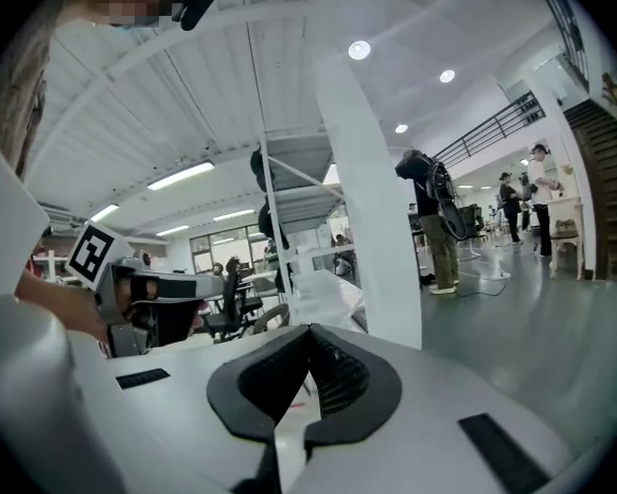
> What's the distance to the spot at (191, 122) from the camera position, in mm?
That's 1432 mm.
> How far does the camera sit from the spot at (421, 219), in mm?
It's about 1568 mm away.
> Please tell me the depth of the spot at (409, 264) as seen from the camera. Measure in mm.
I'd say 738 mm.
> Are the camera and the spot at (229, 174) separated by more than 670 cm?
no
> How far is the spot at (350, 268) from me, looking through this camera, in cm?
The depth is 378 cm.
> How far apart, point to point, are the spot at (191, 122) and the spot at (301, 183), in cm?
About 165 cm apart.
